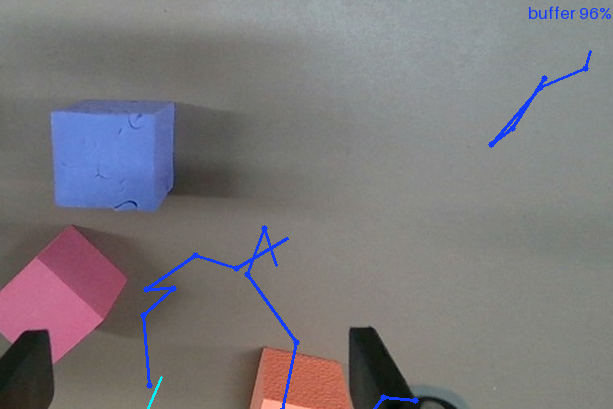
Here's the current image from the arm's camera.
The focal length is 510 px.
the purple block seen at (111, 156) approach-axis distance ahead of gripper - 14cm
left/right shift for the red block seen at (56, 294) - Left: 10cm
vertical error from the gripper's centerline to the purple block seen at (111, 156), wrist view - Up: 4cm
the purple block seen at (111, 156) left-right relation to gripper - Left
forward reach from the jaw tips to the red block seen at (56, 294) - 15cm
